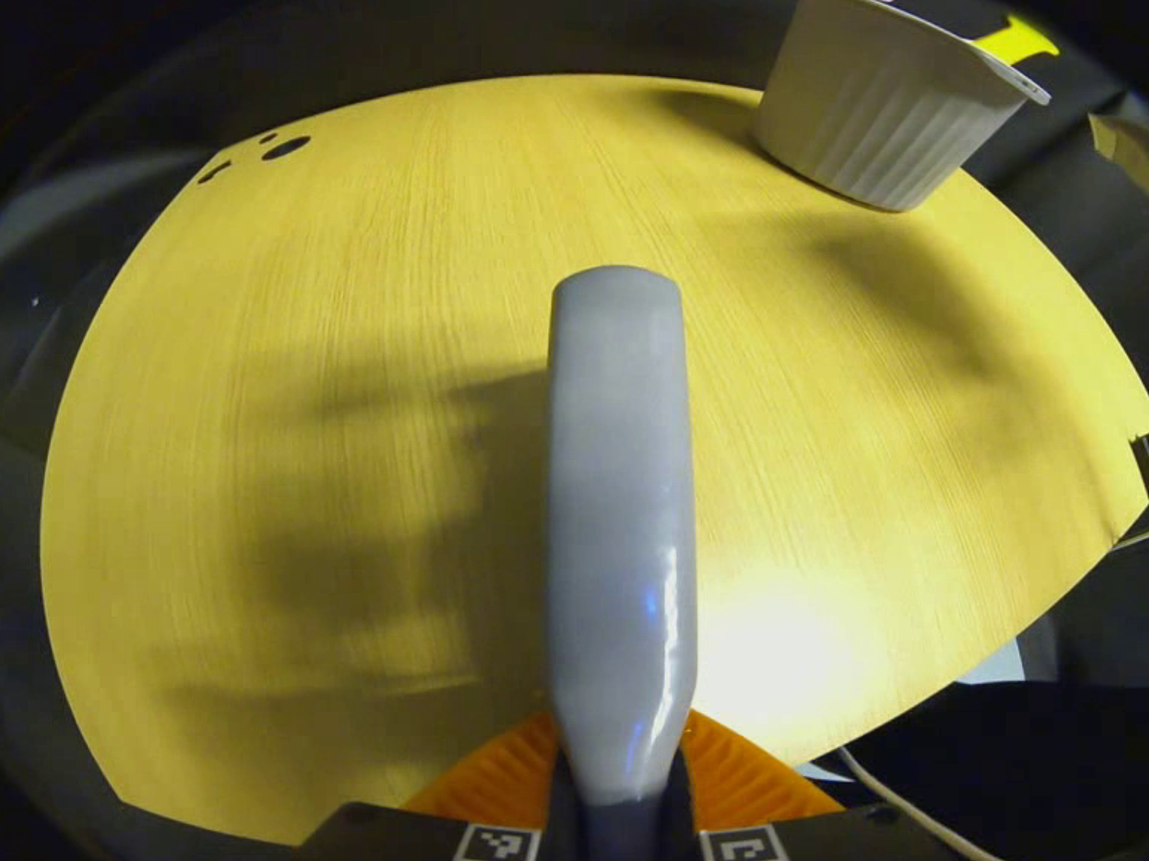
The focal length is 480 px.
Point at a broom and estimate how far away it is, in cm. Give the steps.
Location: (620, 516)
Endpoints: (547, 644), (696, 644)
Size in the image = 696 − 547 = 149 px
Real size ≈ 3.5 cm
Depth = focal length × real size ÷ size in the image = 480 × 3.5 ÷ 149 = 11.3 cm
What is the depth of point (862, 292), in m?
0.223
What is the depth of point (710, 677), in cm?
16.2
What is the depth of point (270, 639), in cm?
14.3
